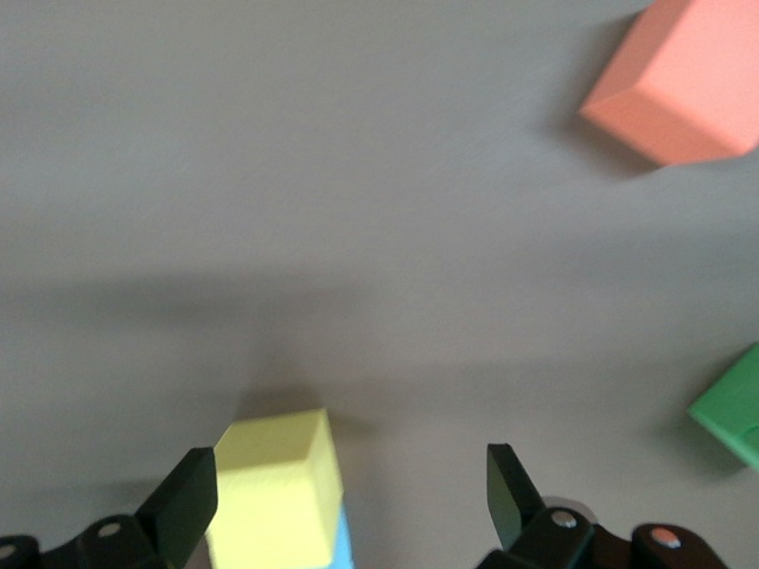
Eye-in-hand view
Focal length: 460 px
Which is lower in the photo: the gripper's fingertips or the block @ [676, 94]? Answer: The gripper's fingertips
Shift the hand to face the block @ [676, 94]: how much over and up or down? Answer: Right by 14.0 cm, then up by 13.9 cm
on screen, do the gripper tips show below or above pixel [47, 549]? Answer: Above
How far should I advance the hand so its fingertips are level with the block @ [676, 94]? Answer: 5.0 cm
